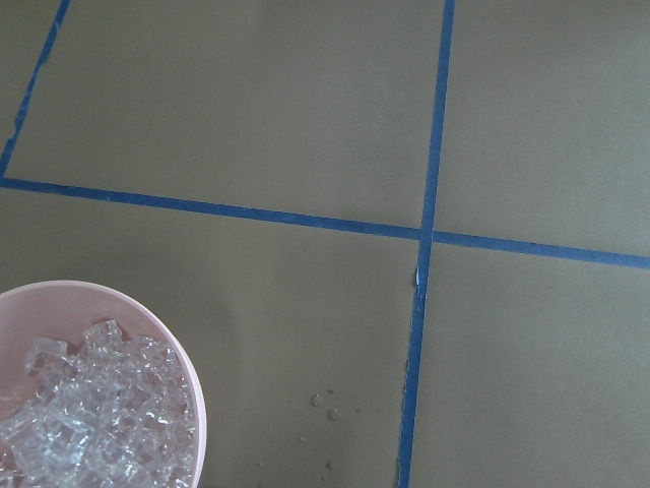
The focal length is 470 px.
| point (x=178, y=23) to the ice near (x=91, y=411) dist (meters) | 0.377 |
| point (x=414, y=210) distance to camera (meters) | 0.413 |
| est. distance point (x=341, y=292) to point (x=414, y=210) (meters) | 0.097 |
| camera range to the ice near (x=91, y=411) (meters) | 0.334 |
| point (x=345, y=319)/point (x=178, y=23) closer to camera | point (x=345, y=319) |
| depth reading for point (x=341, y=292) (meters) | 0.396 |
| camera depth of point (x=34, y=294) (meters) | 0.318 |
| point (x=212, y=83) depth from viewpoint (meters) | 0.461 |
